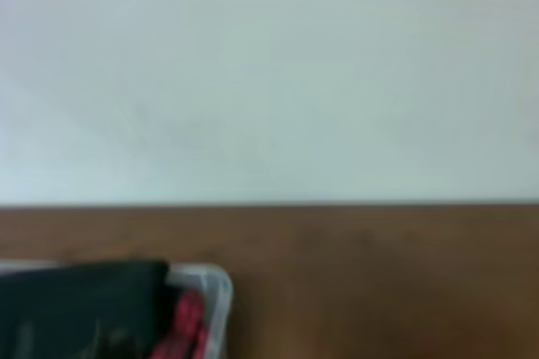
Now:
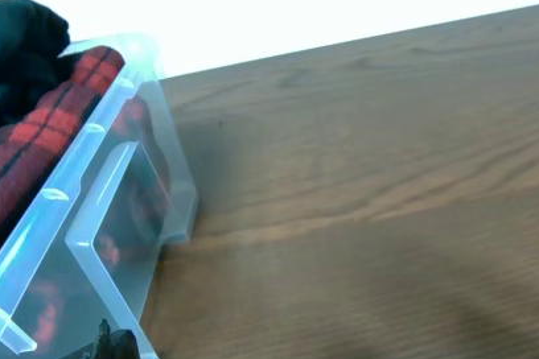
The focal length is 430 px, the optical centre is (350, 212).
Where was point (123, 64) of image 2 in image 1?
[205, 303]
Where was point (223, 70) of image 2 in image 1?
[251, 210]
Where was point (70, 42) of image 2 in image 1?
[169, 278]
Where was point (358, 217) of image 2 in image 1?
out of view
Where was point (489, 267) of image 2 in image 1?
out of view
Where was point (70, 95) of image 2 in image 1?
[175, 349]
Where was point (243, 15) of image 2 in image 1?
[277, 175]
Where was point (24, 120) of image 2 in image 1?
out of view
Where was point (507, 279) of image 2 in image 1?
out of view
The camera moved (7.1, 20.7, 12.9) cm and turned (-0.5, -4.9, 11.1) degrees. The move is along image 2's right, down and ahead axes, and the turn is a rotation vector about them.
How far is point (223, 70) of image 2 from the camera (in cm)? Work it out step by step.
Match in image 1: (251, 210)
Lens distortion: small
Without the rotation = (251, 210) rotated by (0.5, 4.9, -11.1) degrees = (290, 222)
Disparity in y = 222 − 70 = 152 px
Pixels from centre = 222 − 212 = 10 px
Depth = (focal length × move down − pixels from centre × move ahead) ÷ disparity = (430 × 20.7 − 10 × 12.9) ÷ 152 = (8901 − 129) ÷ 152 = 8772 ÷ 152 = 57.7 cm
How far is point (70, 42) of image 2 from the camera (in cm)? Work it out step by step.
Match in image 1: (169, 278)
Lens distortion: small
Without the rotation = (169, 278) rotated by (0.5, 4.9, -11.1) degrees = (226, 301)
Disparity in y = 301 − 42 = 259 px
Pixels from centre = 301 − 212 = 89 px
Depth = (focal length × move down − pixels from centre × move ahead) ÷ disparity = (430 × 20.7 − 89 × 12.9) ÷ 259 = (8901 − 1148.1) ÷ 259 = 7752.9 ÷ 259 = 29.9 cm
